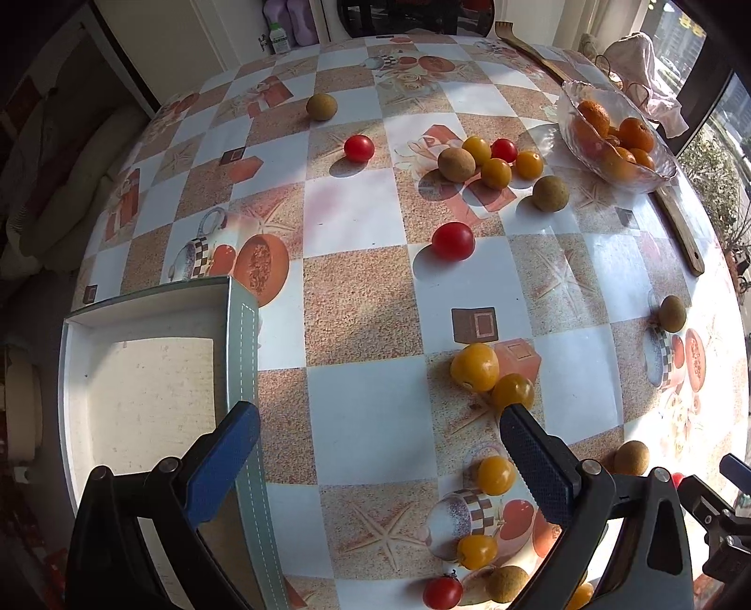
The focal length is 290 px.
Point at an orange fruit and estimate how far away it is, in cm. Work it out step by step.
Pixel: (475, 369)
Endpoints: (465, 387), (488, 345)
Size in the image = √((488 - 465)² + (387 - 345)²) = 48 px
Physical size ≈ 2.3 cm
Depth = focal length · physical size / size in the image = 290 · 2.3 / 48 = 13.9 cm
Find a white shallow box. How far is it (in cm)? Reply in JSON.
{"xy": [155, 365], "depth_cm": 15.9}
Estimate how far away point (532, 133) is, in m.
0.19
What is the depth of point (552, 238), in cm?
16.2
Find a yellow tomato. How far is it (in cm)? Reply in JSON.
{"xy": [496, 475], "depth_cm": 11.7}
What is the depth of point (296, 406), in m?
0.15
